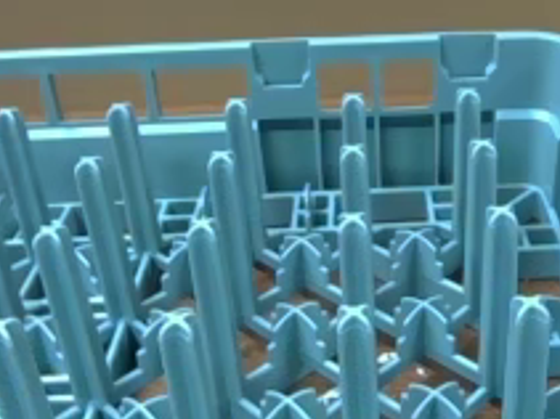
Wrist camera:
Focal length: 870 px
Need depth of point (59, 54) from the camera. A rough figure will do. 43 centimeters
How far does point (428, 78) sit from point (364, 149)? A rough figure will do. 5 centimeters
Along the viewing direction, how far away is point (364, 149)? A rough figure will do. 44 centimeters
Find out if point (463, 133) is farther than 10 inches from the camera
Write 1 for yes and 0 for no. 1
